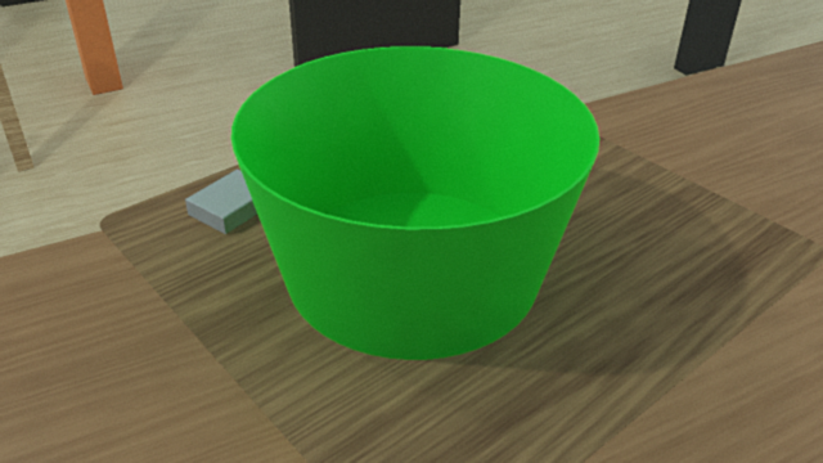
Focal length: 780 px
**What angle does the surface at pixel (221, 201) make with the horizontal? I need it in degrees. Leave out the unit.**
0

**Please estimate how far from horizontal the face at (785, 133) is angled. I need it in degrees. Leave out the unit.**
0

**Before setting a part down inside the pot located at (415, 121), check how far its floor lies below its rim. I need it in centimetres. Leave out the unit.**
11.4

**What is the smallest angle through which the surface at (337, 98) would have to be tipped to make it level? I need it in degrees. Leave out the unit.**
79

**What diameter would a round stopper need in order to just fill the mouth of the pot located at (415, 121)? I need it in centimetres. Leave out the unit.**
22.4

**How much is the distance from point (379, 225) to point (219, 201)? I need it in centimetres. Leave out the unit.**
23.9

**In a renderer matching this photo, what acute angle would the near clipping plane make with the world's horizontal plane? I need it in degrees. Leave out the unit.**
53

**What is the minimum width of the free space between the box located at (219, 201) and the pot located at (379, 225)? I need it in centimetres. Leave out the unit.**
4.3

